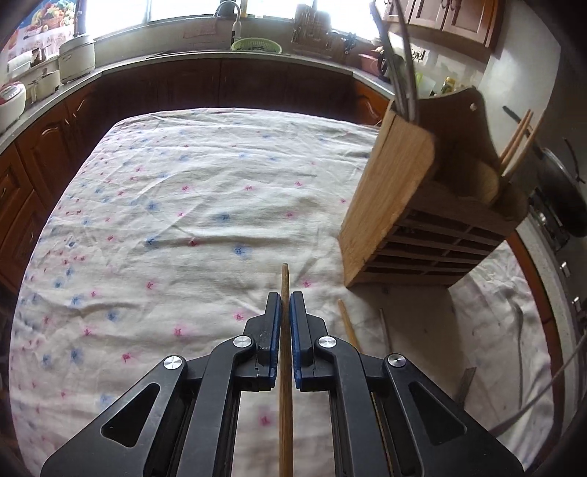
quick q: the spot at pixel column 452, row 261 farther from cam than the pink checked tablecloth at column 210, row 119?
The camera can't see the pink checked tablecloth from here.

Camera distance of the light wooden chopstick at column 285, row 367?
Its depth is about 0.094 metres.

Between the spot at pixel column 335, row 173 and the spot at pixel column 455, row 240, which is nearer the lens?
Should be the spot at pixel column 455, row 240.

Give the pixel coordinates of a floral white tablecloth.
column 183, row 206

